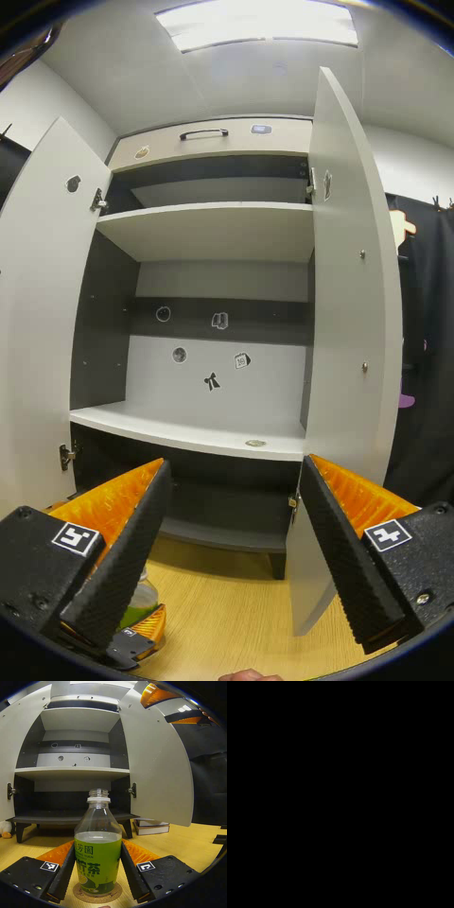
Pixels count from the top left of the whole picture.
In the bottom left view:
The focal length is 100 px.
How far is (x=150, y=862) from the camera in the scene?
7.1 centimetres

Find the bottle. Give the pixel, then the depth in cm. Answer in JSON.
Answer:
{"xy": [98, 857], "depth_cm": 8.7}

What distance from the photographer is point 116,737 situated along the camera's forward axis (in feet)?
1.618

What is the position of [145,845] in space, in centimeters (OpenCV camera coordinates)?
(13.7, 22.8, 33.5)

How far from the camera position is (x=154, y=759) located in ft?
0.868

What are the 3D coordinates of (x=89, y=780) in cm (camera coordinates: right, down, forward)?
(-13.0, -8.8, 54.2)

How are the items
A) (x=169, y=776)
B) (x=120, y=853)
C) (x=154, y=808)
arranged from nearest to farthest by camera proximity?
(x=120, y=853)
(x=169, y=776)
(x=154, y=808)

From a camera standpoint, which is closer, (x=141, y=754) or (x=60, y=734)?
(x=141, y=754)

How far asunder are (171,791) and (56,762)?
60.0 cm

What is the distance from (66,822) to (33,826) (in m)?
0.350

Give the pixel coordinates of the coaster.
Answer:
(114, 894)

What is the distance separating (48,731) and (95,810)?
29.76 inches

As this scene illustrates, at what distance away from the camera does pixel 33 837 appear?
305 millimetres

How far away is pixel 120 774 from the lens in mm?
406

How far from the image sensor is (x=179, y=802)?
19.7cm

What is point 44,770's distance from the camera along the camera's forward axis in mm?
258

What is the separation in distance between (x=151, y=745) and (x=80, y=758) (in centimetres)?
44.5

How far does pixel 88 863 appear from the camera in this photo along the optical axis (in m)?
0.085

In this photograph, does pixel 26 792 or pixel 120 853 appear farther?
pixel 26 792
